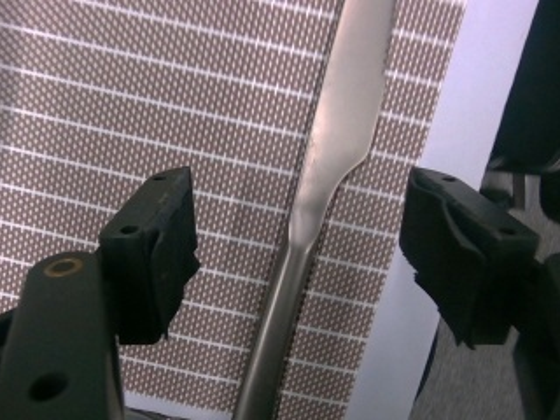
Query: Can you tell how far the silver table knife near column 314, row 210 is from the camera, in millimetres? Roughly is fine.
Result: 125 millimeters.
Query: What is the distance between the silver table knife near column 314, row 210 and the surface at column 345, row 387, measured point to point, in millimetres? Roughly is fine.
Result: 67 millimeters.
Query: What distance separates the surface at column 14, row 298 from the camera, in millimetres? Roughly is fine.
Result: 129 millimeters.
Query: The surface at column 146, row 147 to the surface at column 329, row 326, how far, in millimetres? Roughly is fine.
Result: 87 millimeters.
